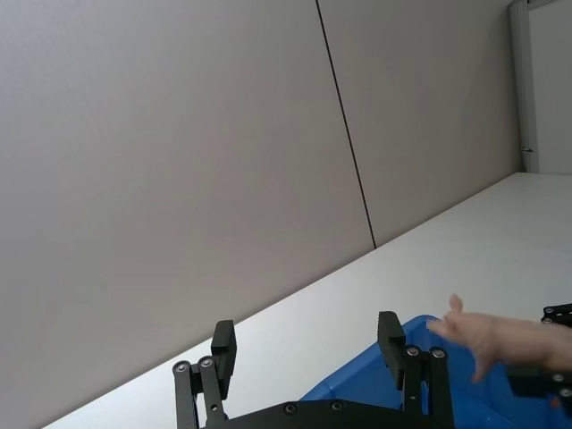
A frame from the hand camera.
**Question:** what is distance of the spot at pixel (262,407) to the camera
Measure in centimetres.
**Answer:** 37.3 centimetres

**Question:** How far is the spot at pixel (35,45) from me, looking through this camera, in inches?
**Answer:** 15.4 inches

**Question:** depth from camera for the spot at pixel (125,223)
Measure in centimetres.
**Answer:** 45.0 centimetres

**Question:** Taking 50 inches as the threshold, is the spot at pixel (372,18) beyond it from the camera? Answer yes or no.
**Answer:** No

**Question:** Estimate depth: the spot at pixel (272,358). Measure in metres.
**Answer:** 0.437 metres

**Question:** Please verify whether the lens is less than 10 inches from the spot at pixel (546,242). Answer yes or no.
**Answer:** No

